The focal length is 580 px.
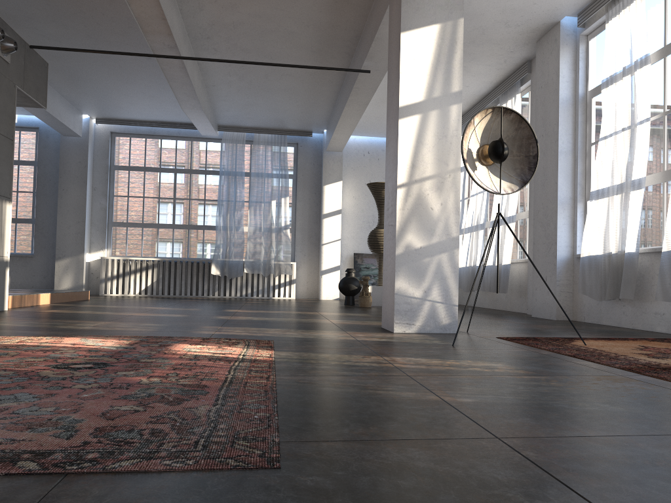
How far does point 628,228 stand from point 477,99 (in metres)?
5.56

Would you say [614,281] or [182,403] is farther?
[614,281]

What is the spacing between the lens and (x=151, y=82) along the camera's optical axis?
34.5 feet

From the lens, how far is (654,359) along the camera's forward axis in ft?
11.7

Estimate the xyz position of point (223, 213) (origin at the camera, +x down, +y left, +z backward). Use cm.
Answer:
(-117, 319, -1351)

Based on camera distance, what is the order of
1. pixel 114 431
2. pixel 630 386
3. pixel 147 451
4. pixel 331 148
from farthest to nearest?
pixel 331 148
pixel 630 386
pixel 114 431
pixel 147 451

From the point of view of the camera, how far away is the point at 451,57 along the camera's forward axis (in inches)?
208

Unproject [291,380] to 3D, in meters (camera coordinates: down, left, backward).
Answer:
(0.51, 0.30, -2.56)

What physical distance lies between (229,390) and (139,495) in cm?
111

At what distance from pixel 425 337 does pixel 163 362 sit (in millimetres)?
2369

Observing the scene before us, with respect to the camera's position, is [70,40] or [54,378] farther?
[70,40]

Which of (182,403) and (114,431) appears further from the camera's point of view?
(182,403)

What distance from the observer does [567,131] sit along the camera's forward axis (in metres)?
7.68

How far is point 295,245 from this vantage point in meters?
13.9

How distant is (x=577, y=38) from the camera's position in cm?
770

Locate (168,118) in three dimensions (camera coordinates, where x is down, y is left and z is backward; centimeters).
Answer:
(-324, 427, -1293)

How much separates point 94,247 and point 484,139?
35.9 ft

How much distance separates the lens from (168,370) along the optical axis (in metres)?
2.69

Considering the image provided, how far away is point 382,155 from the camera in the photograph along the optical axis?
14.3 m

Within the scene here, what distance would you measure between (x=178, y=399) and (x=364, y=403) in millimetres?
665

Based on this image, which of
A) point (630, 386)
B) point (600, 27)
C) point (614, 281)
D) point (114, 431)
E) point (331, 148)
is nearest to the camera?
point (114, 431)

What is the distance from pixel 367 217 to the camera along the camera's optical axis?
46.5 ft

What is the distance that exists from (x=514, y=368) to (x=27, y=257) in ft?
42.3
